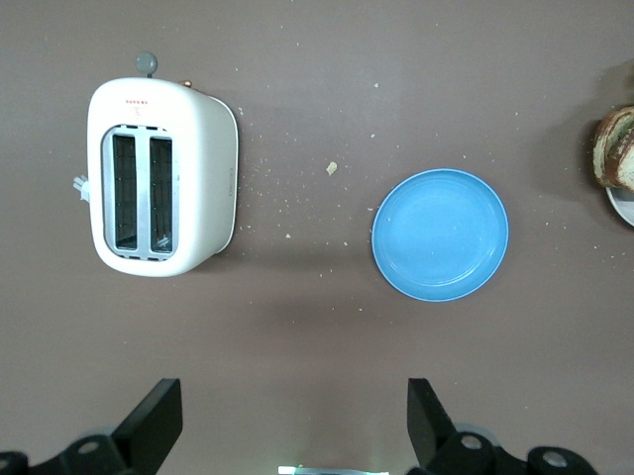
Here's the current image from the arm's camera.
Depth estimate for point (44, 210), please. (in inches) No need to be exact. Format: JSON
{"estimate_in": 23}
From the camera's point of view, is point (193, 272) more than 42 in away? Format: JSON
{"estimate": false}
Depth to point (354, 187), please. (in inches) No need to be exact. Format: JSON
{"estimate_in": 22}
